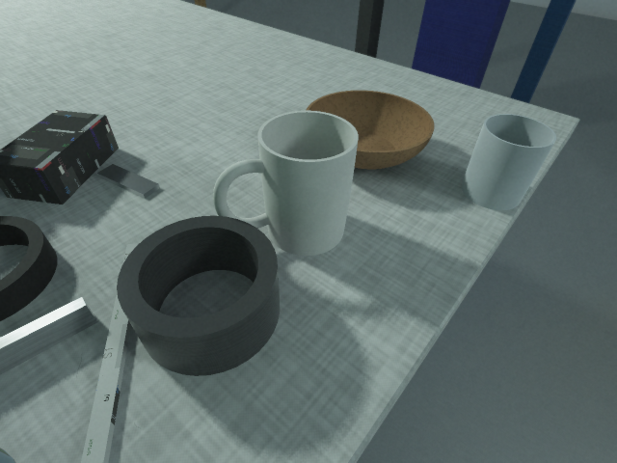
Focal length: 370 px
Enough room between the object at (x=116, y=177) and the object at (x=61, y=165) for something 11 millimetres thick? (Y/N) N
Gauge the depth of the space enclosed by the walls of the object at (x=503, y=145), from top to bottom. approx. 68 millimetres
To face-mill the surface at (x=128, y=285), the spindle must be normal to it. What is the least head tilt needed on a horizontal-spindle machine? approx. 90 deg
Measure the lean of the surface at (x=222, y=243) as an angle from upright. approx. 0 deg
